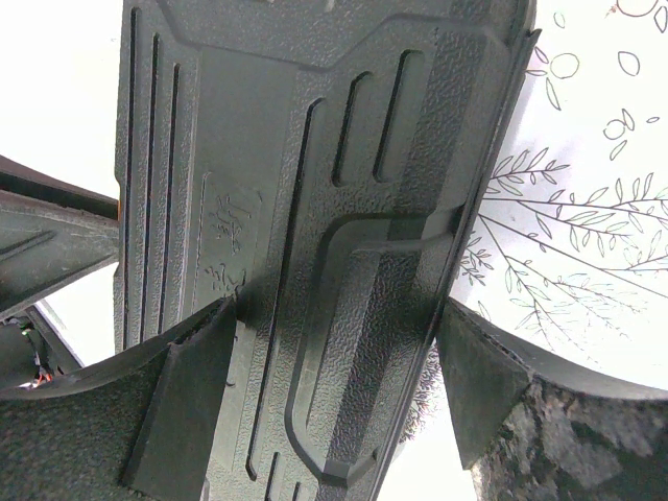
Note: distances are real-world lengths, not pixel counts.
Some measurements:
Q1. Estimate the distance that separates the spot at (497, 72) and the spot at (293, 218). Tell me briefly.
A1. Roughly 66 millimetres.

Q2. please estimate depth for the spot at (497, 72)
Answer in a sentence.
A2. The depth is 94 millimetres.

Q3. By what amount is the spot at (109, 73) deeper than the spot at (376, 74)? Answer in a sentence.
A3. My estimate is 163 millimetres.

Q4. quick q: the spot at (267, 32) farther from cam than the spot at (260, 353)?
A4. No

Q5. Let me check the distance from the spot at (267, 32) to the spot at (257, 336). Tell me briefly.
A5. Somewhere around 96 millimetres.

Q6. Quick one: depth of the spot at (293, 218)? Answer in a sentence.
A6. The depth is 122 millimetres.

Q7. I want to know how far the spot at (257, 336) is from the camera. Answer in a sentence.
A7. It's 142 millimetres away.

